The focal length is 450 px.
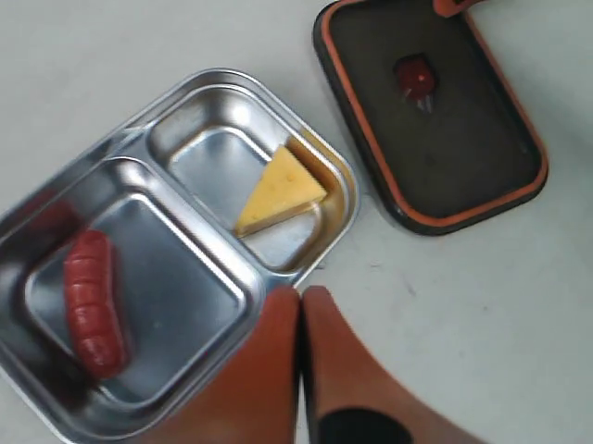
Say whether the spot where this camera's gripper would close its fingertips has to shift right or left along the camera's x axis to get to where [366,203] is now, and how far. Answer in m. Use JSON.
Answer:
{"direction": "right", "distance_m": 0.056}

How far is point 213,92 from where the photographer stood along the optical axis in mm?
327

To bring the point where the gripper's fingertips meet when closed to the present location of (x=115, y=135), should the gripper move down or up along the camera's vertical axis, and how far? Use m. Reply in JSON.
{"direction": "up", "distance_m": 0.073}

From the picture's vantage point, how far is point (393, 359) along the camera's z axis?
333 mm

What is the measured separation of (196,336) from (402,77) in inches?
10.84

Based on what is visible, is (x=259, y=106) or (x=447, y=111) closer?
(x=259, y=106)

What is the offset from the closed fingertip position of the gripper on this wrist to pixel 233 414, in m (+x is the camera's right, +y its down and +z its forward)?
(-0.010, -0.002, -0.055)

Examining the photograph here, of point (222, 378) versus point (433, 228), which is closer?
point (222, 378)

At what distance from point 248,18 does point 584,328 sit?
379 millimetres

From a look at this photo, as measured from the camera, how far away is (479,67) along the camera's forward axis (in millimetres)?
424

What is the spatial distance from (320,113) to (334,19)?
93mm

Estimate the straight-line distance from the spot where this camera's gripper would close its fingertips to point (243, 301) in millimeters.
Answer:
213

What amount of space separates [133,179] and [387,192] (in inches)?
7.45

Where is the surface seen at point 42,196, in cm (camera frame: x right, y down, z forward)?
(-14.9, -0.3, 27.1)

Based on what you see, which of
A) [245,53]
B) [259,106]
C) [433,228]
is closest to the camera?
[259,106]

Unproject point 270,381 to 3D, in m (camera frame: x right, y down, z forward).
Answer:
(-0.004, 0.029, 0.075)

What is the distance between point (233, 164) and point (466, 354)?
22.8 centimetres

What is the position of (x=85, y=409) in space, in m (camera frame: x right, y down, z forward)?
(-0.121, 0.121, 0.268)

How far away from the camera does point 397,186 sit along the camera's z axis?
360mm

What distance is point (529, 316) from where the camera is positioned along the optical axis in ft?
1.181

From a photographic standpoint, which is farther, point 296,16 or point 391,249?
point 296,16

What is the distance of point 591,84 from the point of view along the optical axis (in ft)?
1.448

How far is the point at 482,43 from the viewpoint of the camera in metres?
0.426

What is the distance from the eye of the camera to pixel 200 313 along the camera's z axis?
1.047 feet

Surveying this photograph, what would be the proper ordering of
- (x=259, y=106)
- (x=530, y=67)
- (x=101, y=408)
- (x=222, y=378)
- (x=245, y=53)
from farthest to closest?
1. (x=530, y=67)
2. (x=245, y=53)
3. (x=259, y=106)
4. (x=101, y=408)
5. (x=222, y=378)

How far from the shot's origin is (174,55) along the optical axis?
38.3cm

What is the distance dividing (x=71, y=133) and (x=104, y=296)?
0.134 m
